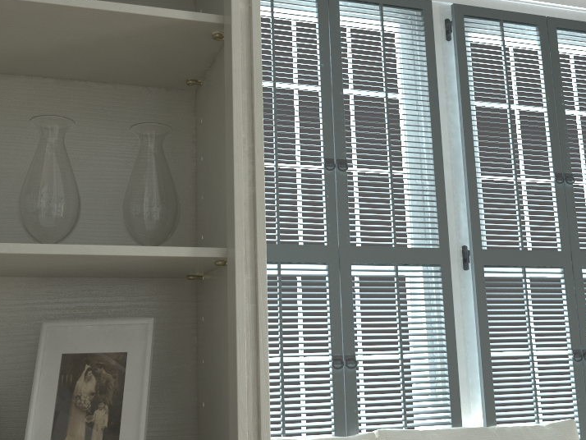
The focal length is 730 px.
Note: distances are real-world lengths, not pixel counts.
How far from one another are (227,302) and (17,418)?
50cm

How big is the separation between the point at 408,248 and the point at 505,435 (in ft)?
2.31

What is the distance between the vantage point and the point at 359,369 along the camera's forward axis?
2558 mm

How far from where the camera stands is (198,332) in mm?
1466

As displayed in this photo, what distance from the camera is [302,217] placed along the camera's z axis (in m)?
2.46

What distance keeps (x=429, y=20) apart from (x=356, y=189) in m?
0.73

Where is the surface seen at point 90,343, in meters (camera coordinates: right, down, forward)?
(-0.35, 0.21, 1.25)

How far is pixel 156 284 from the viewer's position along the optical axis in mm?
1466

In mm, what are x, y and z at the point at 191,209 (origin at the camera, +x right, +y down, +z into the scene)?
(-213, -22, 1519)

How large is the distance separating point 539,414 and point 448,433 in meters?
0.52

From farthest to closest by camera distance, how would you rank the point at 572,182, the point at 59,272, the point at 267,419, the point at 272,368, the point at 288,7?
1. the point at 572,182
2. the point at 288,7
3. the point at 272,368
4. the point at 59,272
5. the point at 267,419

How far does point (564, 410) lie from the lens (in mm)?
2690

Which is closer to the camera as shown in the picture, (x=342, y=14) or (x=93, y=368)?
(x=93, y=368)

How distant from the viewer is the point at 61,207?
123cm

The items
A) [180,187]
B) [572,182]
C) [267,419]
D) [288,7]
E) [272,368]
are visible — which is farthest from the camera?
[572,182]

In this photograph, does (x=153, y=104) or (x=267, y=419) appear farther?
(x=153, y=104)

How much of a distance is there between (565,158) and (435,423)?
1.16m

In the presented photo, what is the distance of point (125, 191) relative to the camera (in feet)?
4.31

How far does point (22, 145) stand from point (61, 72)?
0.55 ft

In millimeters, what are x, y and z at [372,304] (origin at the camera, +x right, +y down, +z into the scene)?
(270, 290, 2502)

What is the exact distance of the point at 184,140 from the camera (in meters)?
1.54

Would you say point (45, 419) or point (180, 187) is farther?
point (180, 187)

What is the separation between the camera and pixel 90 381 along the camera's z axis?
1.22 metres
